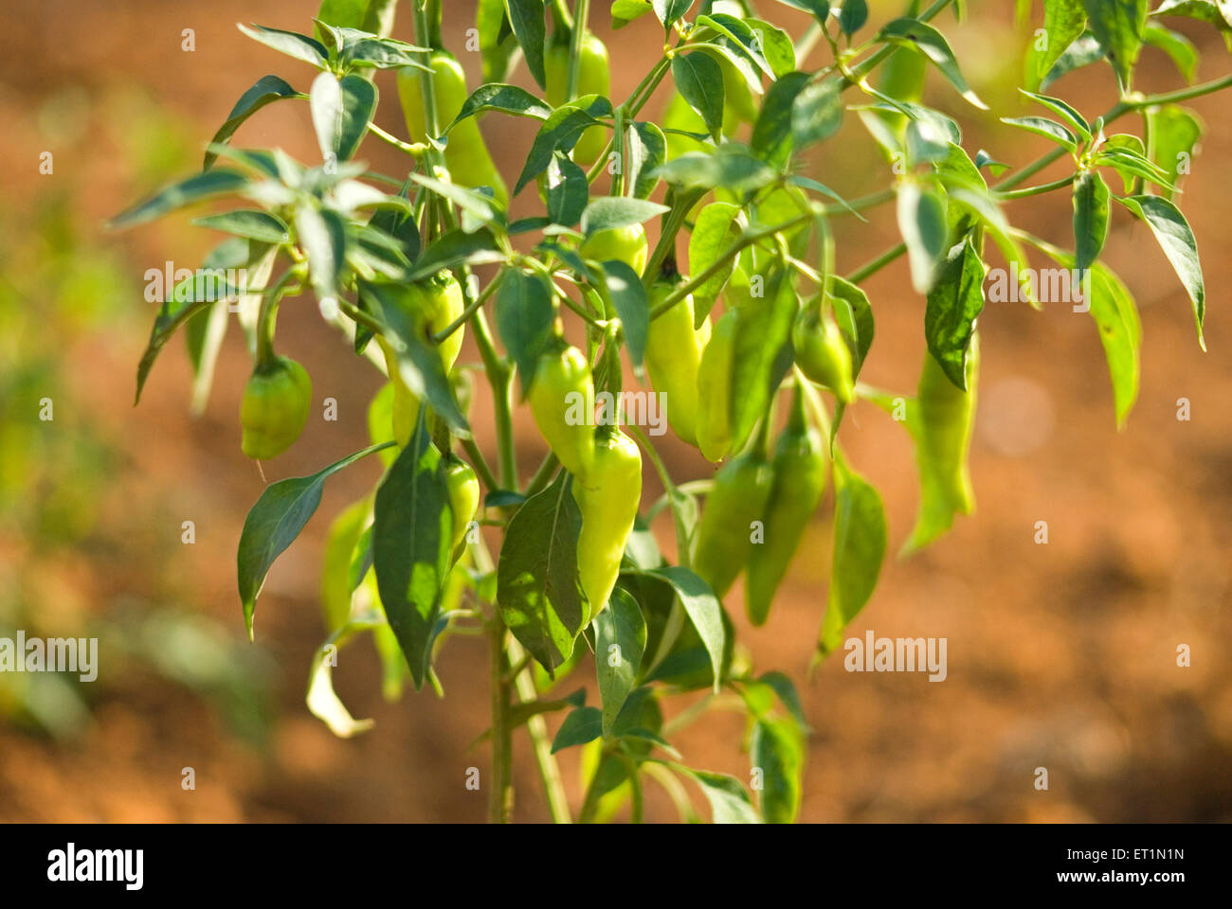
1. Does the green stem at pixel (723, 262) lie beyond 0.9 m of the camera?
No
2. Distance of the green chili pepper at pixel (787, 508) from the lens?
Approximately 0.591 m
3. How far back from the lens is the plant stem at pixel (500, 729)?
Approximately 0.582 m
